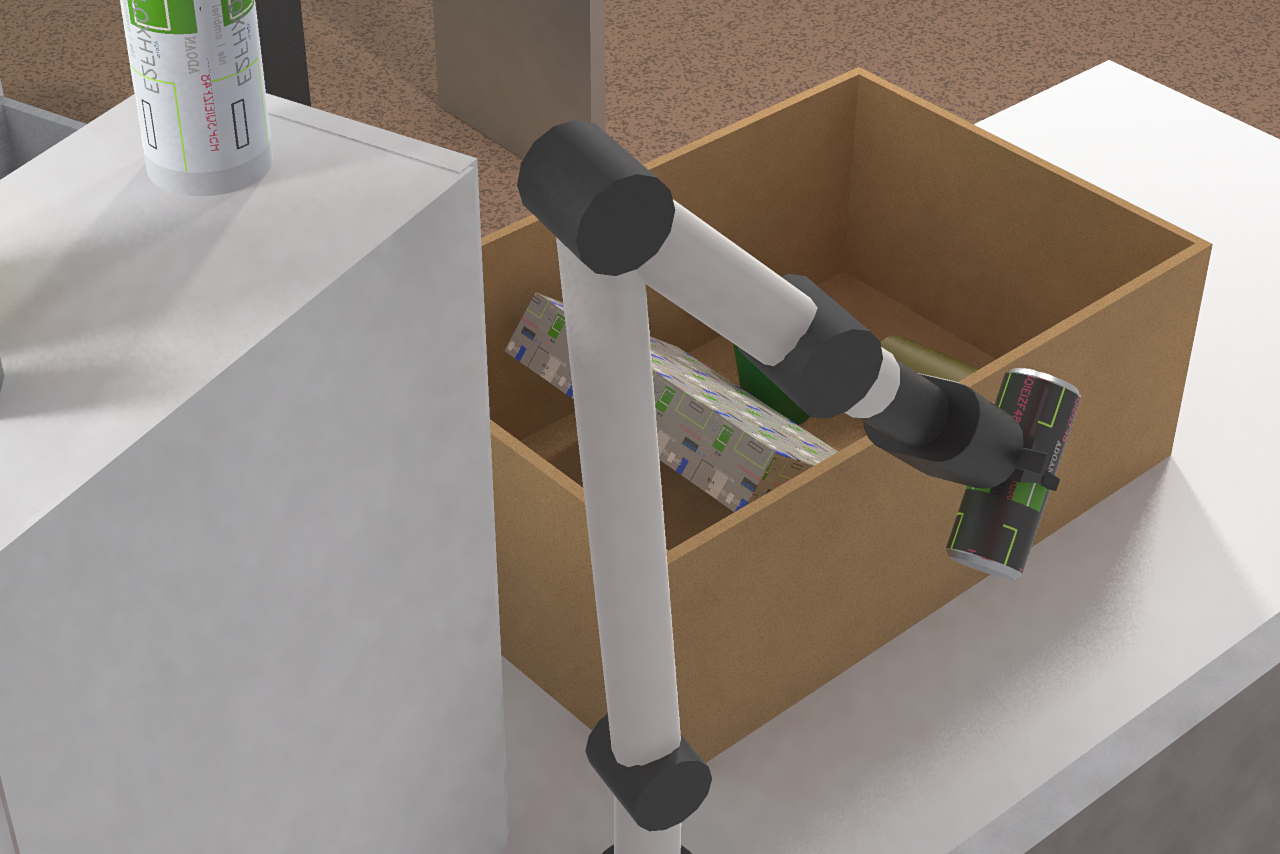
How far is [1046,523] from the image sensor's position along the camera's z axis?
5.885ft

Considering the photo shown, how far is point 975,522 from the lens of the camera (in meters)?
1.416

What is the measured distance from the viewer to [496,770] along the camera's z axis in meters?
1.482

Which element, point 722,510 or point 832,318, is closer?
point 832,318

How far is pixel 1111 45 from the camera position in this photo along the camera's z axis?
439.6 centimetres

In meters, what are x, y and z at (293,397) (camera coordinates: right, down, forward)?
(-0.178, -0.015, 1.109)

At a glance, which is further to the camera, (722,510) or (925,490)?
(722,510)

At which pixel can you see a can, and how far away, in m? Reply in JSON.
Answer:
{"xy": [1013, 505], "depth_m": 1.412}

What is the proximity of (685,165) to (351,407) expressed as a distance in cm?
77.4

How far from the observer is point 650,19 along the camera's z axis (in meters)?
4.478

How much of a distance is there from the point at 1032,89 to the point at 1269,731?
133.76 inches

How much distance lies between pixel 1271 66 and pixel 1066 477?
281.5cm

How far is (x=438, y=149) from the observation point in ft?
3.979

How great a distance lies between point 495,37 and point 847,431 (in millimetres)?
2183

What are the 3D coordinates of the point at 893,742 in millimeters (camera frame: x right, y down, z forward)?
(190, 237, 1618)

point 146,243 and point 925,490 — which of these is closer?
point 146,243

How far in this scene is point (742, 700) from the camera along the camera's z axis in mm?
1594

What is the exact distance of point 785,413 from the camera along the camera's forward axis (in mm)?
1904
